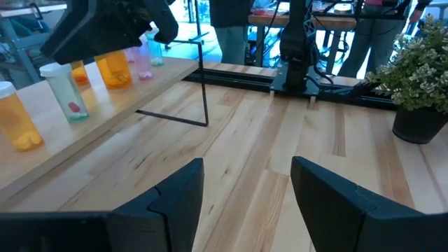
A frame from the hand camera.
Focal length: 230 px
Query: With respect to the picture, does the white cap near (52, 70) head down or up to reach the slim orange bottle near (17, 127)?
Result: down
Query: Which lateral direction decreases the gripper's distance from the white cap near (52, 70)?
Result: left
Query: From the gripper, is the slim orange bottle toward the left or right edge of the image?
Result: left
